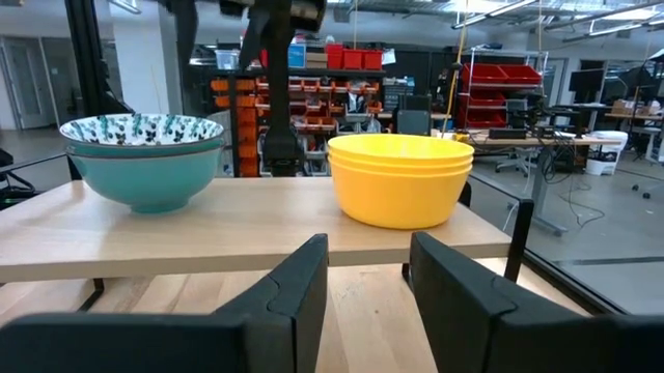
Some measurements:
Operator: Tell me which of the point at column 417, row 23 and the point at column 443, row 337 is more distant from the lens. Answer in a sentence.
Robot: The point at column 417, row 23 is the farther one.
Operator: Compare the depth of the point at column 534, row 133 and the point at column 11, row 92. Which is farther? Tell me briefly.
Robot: Looks like the point at column 11, row 92.
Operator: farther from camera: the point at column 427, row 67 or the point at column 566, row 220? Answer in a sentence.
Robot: The point at column 427, row 67 is farther.
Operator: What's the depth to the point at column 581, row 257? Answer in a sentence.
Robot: I'd estimate 7.4 ft.
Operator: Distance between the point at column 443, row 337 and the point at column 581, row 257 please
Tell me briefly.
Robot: Looks like 9.0 ft.
